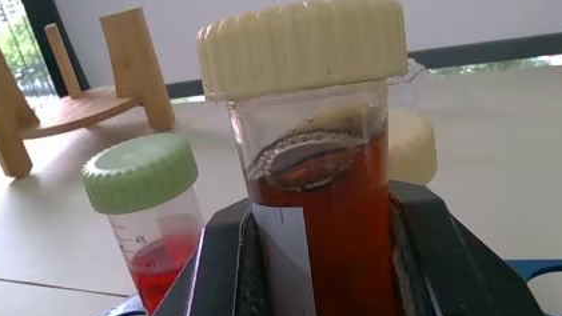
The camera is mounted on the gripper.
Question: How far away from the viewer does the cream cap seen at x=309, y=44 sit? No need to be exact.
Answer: 7 cm

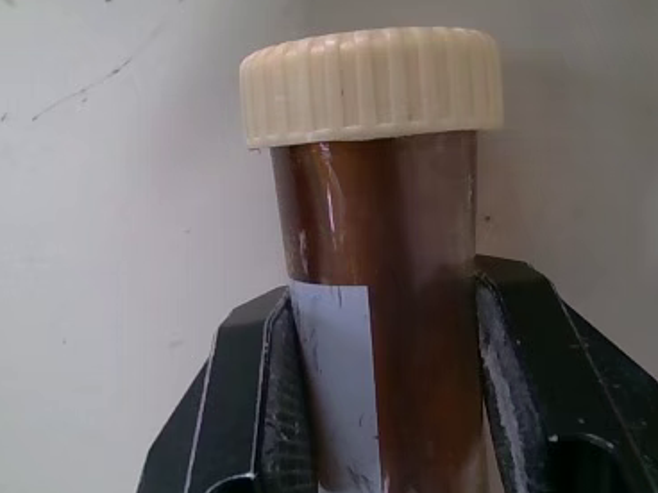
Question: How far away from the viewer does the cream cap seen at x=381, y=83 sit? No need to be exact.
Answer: 8 cm

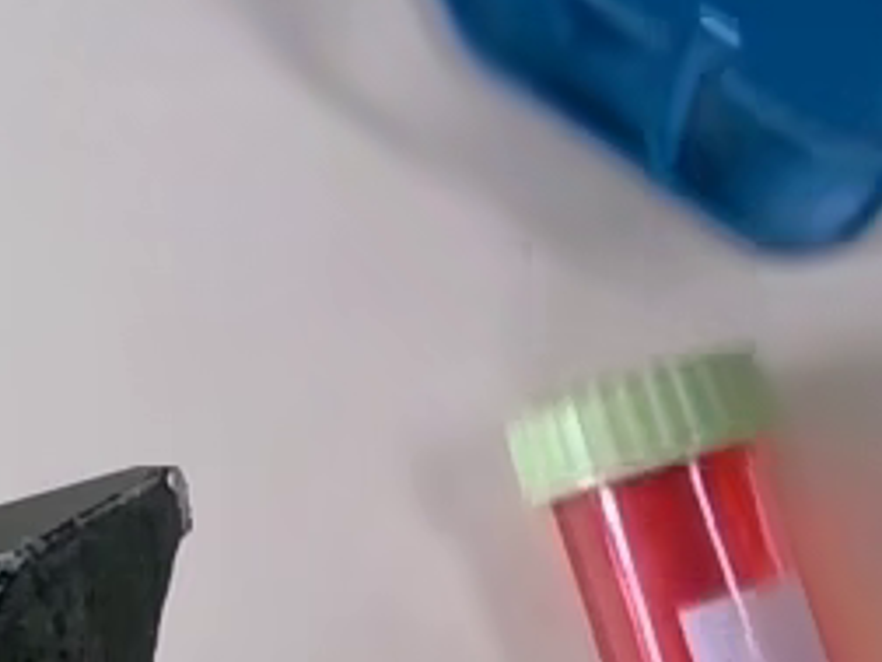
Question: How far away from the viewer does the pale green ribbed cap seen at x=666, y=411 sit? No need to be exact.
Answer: 17 cm

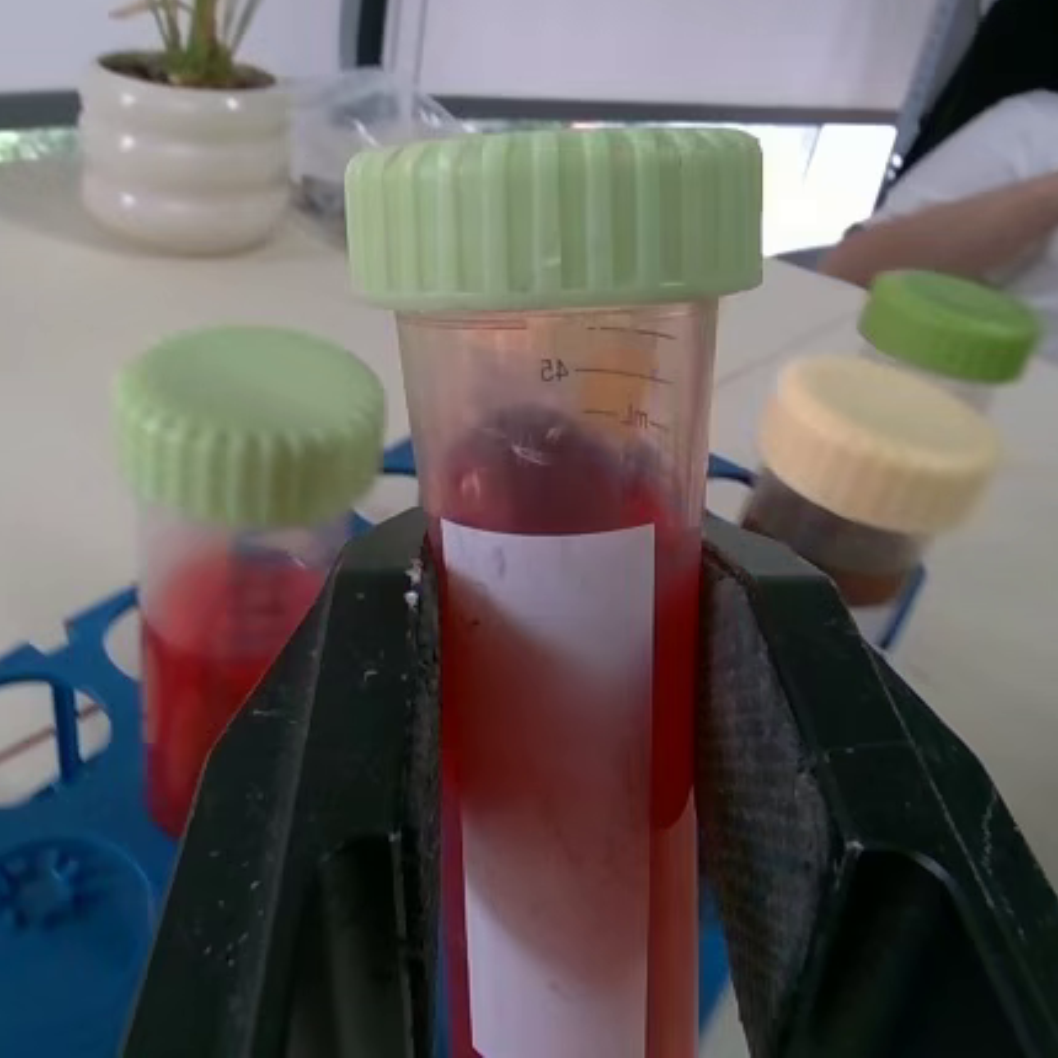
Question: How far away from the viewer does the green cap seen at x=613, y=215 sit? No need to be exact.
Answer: 7 cm

